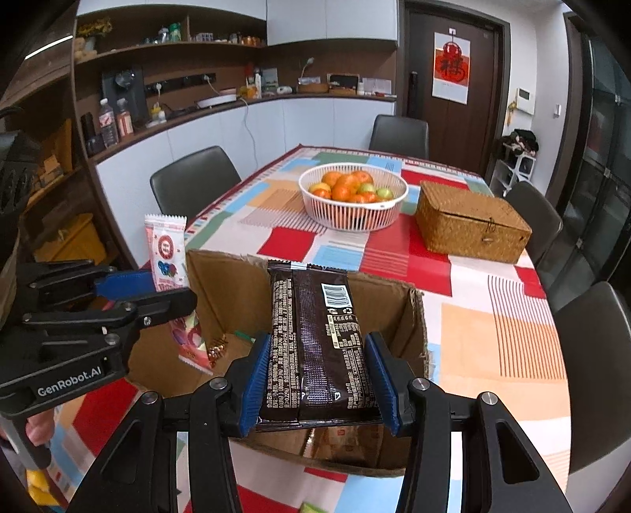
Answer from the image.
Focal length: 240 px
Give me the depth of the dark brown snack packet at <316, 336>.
Roughly 12.1 centimetres

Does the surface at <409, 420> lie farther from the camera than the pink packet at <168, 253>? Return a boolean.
False

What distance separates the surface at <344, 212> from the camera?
Roughly 46.6 centimetres

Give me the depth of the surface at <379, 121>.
Roughly 135.8 centimetres

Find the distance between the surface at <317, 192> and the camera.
Roughly 49.7 centimetres

